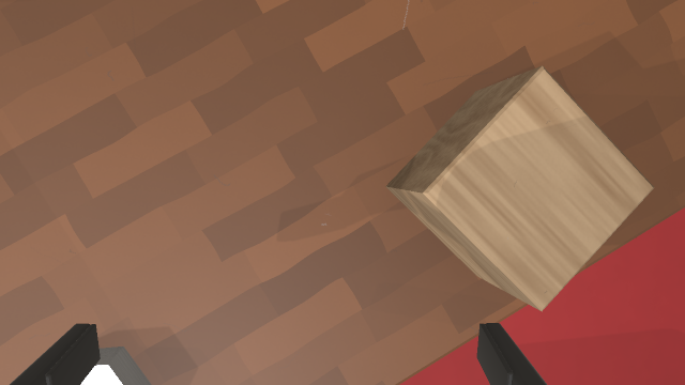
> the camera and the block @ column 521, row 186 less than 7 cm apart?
no
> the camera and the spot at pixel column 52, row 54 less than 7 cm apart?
no
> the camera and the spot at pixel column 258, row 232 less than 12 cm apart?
no
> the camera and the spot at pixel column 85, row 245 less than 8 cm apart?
no
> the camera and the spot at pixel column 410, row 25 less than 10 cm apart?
no
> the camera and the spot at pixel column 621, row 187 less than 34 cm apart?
yes
